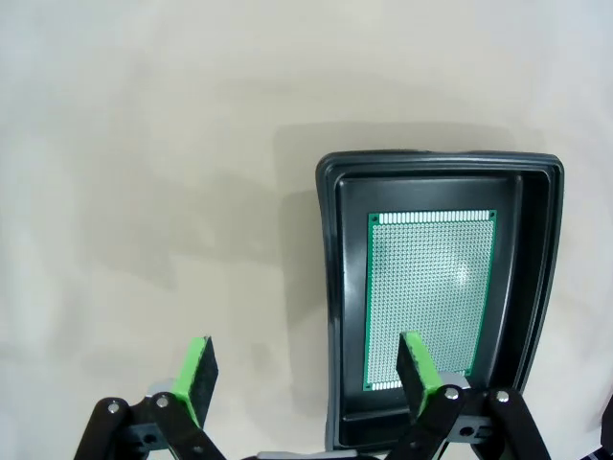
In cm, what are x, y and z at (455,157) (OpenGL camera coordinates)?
(7.0, 3.6, -15.0)

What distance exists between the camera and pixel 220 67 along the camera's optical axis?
16.3 cm

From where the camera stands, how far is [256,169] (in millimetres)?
178

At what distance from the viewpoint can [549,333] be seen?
217 mm

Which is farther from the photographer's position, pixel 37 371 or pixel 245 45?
pixel 37 371

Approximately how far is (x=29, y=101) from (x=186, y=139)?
120 millimetres

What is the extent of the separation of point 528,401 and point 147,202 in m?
0.332

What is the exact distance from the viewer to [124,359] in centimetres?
20.5

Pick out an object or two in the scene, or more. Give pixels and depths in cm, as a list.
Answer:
- board (430, 298): 19.9 cm

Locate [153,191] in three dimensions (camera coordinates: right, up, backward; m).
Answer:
(-0.085, 0.024, -0.178)

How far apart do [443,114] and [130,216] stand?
186 mm

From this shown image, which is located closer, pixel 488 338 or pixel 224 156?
pixel 224 156

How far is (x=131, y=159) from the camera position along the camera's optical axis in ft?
0.567

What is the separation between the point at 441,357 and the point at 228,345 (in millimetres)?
140

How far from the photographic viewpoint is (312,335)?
8.06 inches

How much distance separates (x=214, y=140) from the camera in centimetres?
17.3

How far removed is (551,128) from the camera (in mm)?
177
